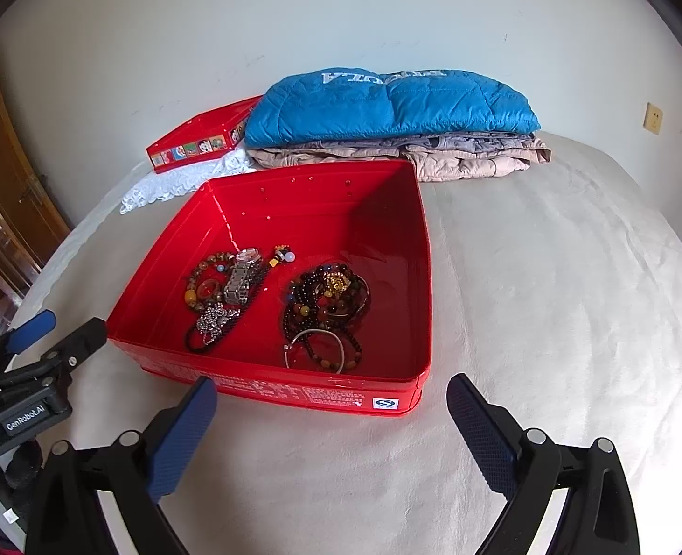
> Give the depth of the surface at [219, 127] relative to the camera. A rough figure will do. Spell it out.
Forty-five centimetres.
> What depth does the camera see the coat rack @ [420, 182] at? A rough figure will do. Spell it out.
No coat rack visible.
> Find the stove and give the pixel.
Not in the image.
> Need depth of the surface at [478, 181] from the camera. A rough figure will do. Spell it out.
Thirty-five centimetres.
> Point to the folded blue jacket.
[393, 103]
